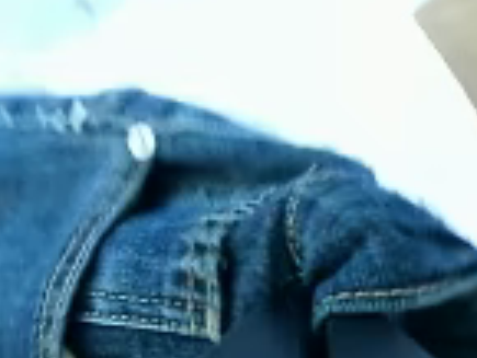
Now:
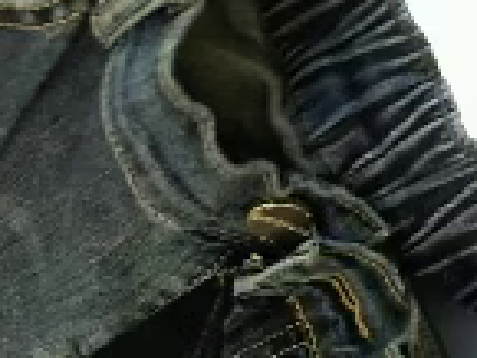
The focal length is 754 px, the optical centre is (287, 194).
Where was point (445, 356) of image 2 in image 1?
on the gripper
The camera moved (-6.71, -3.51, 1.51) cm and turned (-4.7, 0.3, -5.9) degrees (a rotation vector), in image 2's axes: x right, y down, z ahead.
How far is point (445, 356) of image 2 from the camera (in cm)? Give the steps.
Same point in image 1: it moves with the camera, so can't triangulate
Estimated depth ≈ 14.1 cm
